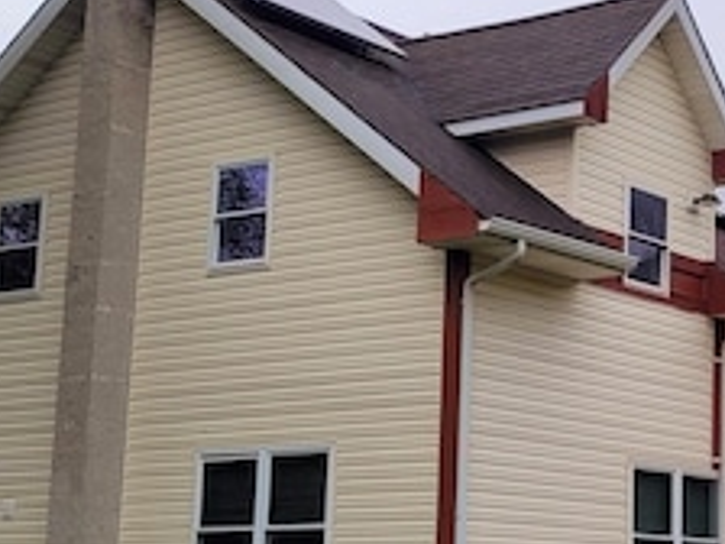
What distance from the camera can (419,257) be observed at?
1302 centimetres

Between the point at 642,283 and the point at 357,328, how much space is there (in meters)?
2.92

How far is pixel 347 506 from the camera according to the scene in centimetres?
1306

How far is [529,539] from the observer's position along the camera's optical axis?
43.2 feet

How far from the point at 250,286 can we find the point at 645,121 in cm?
396

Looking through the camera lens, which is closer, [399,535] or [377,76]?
[399,535]

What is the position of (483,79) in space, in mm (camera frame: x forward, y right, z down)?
(15445, 1132, -1790)

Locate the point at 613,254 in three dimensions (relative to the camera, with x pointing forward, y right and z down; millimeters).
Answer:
(13251, 2019, -145)

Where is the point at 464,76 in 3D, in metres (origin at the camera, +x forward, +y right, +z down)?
(15.80, 0.97, -1.86)

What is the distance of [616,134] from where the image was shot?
1474 cm

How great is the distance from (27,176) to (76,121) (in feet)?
2.49

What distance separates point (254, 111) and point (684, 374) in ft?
14.8

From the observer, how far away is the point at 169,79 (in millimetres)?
15117

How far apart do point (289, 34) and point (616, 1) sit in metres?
3.09

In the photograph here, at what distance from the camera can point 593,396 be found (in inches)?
549

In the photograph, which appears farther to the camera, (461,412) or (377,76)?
(377,76)

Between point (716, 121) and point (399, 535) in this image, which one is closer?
point (399, 535)

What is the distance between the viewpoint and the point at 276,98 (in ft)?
46.7

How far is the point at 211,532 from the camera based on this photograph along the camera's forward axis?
13772mm

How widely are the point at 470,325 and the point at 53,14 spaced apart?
5.37 meters

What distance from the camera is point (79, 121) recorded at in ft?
49.0
